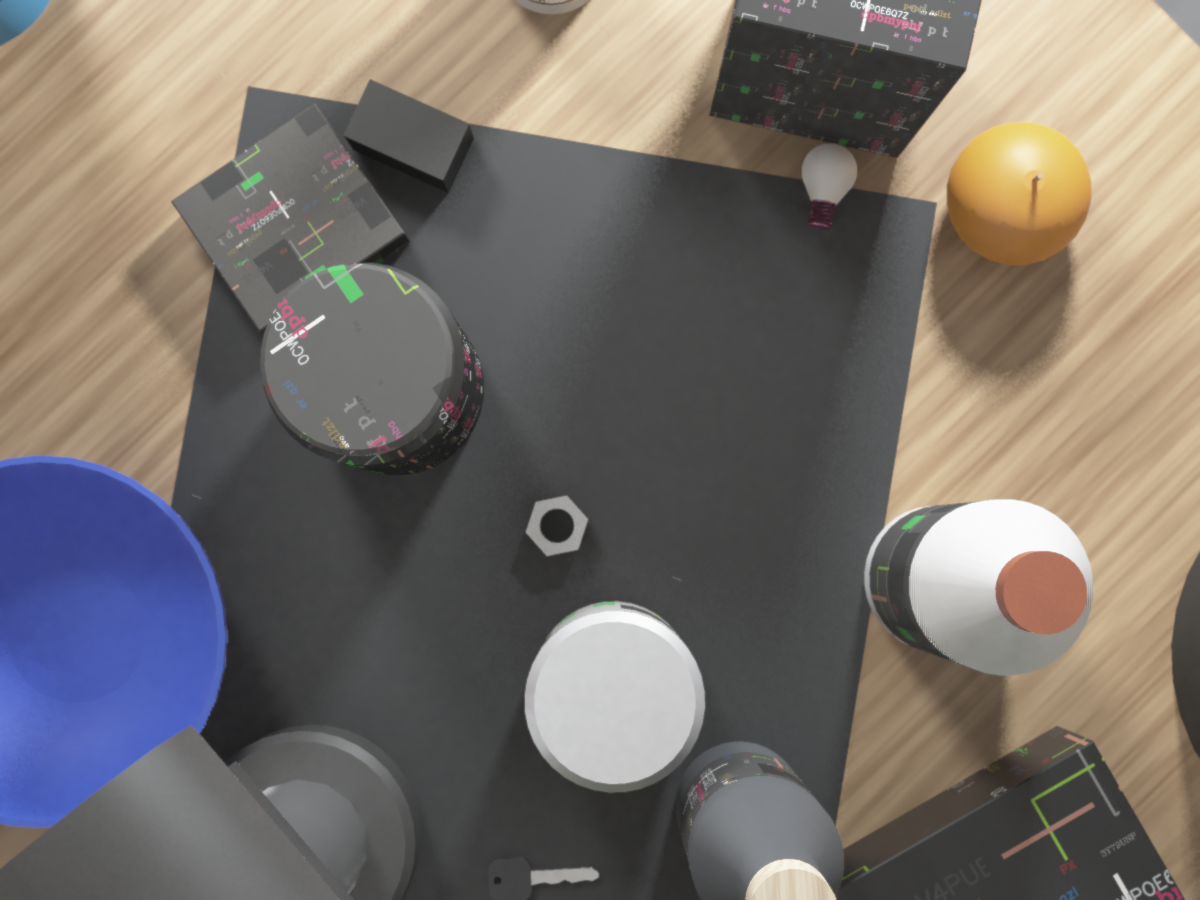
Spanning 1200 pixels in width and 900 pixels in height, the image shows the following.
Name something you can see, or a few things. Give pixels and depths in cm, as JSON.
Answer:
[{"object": "block", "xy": [409, 135], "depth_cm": 79.4}, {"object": "bottle", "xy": [981, 584], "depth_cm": 64.3}]

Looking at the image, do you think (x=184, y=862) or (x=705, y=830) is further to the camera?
(x=705, y=830)

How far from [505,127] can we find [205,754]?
530 millimetres

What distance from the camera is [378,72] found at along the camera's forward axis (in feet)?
2.713

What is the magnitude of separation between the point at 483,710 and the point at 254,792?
0.201 metres

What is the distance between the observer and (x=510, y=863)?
2.638 ft

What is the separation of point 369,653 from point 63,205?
10.23 inches

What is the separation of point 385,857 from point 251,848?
0.455 meters

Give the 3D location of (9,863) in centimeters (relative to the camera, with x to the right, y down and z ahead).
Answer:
(-10.5, 7.4, 30.7)

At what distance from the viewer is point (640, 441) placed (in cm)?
81.7

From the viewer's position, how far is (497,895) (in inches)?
31.63

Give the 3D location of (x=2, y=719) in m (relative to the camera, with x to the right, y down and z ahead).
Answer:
(-0.278, 0.126, 0.801)

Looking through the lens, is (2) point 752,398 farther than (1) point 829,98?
Yes

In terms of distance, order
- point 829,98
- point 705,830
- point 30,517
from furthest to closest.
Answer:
1. point 30,517
2. point 829,98
3. point 705,830

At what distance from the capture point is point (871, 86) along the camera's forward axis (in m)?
0.717

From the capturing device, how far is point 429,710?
2.661ft

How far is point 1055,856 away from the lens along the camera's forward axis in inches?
29.40

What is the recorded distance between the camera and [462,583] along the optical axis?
81.4 centimetres
